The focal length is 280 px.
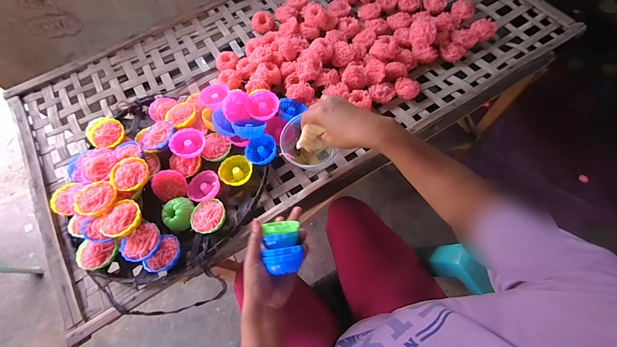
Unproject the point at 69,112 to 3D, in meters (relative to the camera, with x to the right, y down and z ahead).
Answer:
(-0.537, -0.137, 0.629)

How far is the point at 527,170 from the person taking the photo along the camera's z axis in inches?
46.93

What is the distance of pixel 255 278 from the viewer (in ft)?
1.288

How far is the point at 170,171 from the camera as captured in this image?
1.630 ft

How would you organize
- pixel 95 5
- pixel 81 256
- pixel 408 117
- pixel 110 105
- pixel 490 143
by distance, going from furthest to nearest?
1. pixel 490 143
2. pixel 95 5
3. pixel 110 105
4. pixel 408 117
5. pixel 81 256

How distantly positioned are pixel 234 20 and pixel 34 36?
0.546m

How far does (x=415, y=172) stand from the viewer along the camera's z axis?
0.401 metres

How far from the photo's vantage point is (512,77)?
61.0 cm

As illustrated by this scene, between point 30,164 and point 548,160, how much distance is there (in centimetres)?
166.3

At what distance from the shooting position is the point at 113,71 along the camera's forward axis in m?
0.663

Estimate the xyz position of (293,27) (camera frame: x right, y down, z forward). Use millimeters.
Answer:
(-34, -340, 653)

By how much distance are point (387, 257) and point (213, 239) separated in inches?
13.47

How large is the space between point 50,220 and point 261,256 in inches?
16.76

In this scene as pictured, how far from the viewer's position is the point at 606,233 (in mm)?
1088

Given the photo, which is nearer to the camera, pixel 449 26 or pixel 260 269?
pixel 260 269

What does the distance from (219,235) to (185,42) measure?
50.0 centimetres

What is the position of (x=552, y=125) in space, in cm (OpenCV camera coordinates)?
(99.7, -19.7, 114.4)

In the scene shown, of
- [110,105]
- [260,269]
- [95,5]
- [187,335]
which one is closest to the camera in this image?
[260,269]

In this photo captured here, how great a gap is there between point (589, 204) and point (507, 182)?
0.297m

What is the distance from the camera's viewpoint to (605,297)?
200 millimetres

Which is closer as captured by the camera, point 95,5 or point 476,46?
point 476,46

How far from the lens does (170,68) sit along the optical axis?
66.7cm

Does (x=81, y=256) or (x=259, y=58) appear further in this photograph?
(x=259, y=58)
